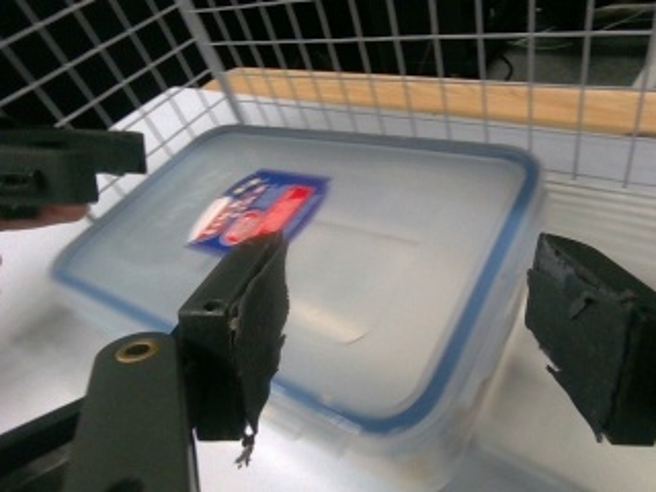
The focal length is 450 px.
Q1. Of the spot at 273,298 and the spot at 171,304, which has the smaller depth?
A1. It's the spot at 273,298.

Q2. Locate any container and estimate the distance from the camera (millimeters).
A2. 341,277, 151 millimetres

